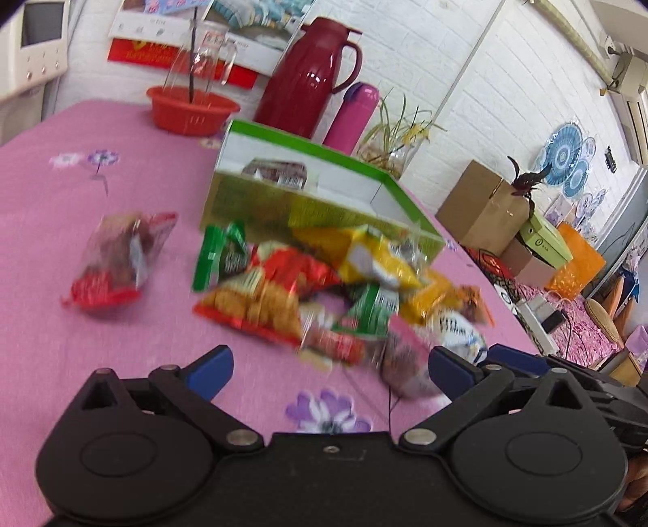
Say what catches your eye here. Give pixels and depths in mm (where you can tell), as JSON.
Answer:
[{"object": "open green box", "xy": [316, 203], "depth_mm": 278}, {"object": "dark red jug", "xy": [312, 77], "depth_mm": 491}, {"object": "pink flask", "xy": [352, 116], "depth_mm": 525}, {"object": "red-and-clear packet", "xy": [118, 264]}, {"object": "red basin", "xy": [190, 110], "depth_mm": 387}]

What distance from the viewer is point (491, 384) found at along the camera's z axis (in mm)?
78

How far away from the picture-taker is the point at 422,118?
28.13 inches

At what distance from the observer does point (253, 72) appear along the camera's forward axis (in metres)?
0.52

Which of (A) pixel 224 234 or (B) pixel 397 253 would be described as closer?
(A) pixel 224 234

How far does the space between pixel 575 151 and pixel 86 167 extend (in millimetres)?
1576

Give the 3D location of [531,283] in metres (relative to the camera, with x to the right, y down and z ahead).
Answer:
(0.775, 0.020, 0.990)

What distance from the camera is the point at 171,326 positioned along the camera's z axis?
18.7cm

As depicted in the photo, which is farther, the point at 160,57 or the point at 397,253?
the point at 160,57

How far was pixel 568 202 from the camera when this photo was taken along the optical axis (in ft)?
3.70

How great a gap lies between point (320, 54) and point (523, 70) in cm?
69.0

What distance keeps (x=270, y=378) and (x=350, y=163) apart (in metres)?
0.38

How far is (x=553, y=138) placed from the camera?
0.85 m

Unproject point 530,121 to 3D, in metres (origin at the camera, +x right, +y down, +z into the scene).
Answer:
(0.695, -0.545, 0.782)

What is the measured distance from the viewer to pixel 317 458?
5.3 centimetres

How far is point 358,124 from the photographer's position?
1.759 ft

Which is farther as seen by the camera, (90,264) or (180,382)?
(90,264)

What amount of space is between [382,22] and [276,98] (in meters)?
0.34
